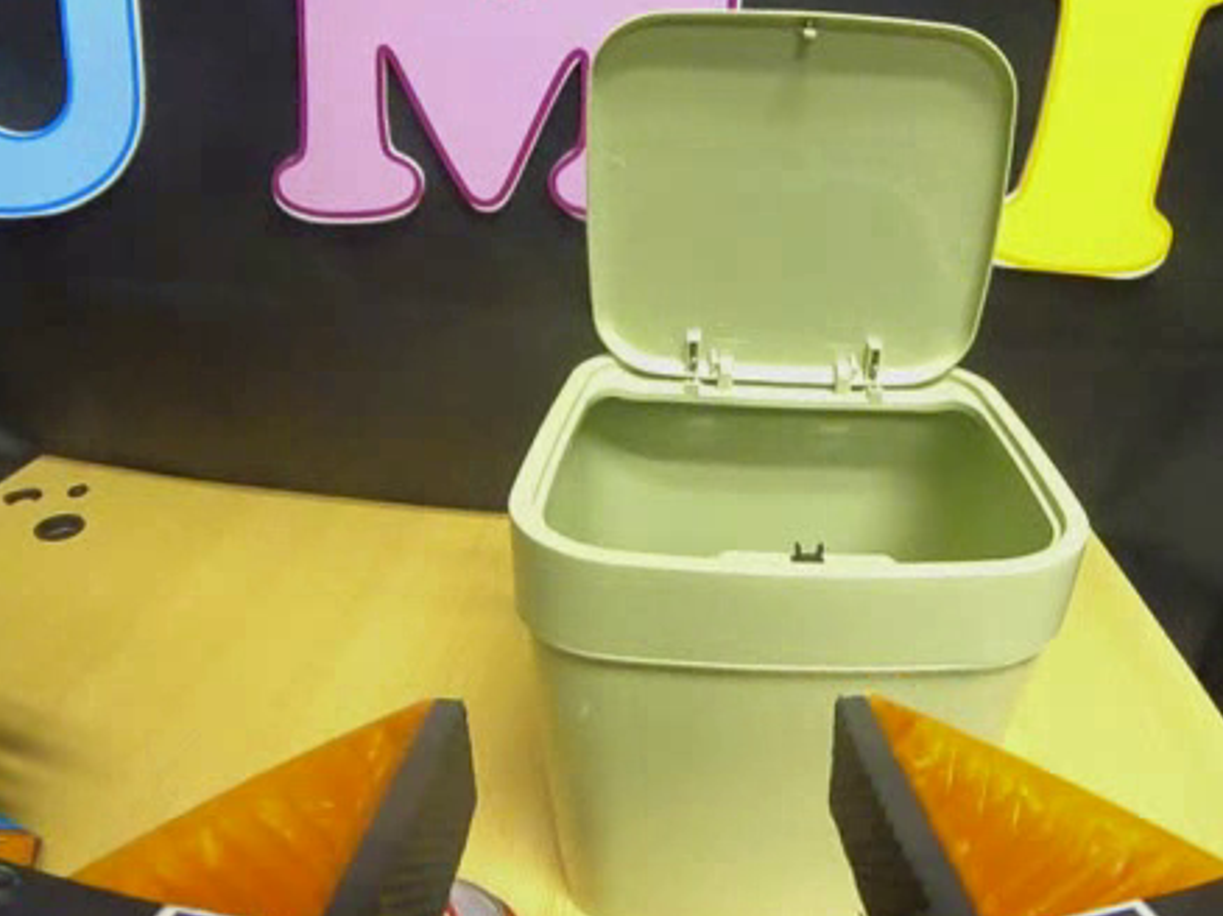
- Tell me if the bin lid would slide into a 30 cm opening without touching the sides.
- Yep.
- How far off is the bin lid from whoever took this picture in cm? Answer in a sentence.
- I'd say 38.6 cm.
